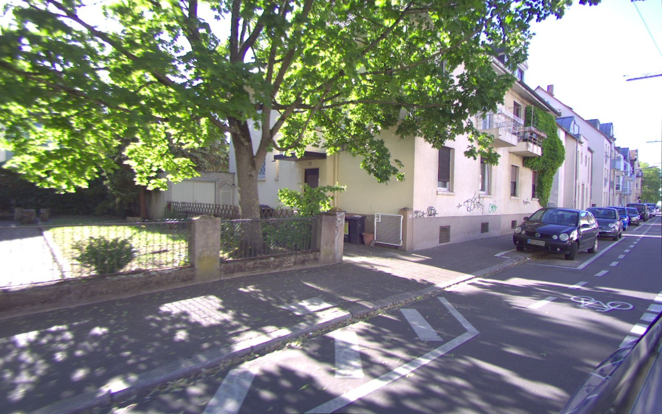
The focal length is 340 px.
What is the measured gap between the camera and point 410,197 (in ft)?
34.6

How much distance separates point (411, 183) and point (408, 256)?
96.1 inches

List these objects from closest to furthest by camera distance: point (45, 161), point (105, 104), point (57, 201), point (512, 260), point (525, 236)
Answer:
1. point (105, 104)
2. point (45, 161)
3. point (512, 260)
4. point (525, 236)
5. point (57, 201)

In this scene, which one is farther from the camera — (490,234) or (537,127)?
(537,127)

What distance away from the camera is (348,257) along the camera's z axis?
9031 mm

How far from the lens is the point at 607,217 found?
16.3m

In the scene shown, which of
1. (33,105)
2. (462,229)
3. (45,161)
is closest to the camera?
(33,105)

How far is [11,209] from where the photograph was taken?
19212mm

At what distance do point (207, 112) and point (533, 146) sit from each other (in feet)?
52.5

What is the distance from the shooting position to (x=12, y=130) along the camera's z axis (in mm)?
6320

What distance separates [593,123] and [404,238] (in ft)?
136

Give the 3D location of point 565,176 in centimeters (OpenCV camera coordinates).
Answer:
(1852, -196, 2652)

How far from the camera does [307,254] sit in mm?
7353

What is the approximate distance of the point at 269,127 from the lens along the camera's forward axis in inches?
258

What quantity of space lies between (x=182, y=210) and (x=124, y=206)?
21.4 feet

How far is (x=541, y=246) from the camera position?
1019 centimetres

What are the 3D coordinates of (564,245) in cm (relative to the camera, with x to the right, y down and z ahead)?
(688, 119, 989)

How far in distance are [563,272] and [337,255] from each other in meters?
5.27

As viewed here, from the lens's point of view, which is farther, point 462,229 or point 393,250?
point 462,229

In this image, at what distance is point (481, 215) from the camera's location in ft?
45.9

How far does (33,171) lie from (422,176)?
9.75m

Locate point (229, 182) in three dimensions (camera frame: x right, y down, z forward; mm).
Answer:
(-5054, -1019, 17869)

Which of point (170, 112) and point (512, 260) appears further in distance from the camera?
point (512, 260)
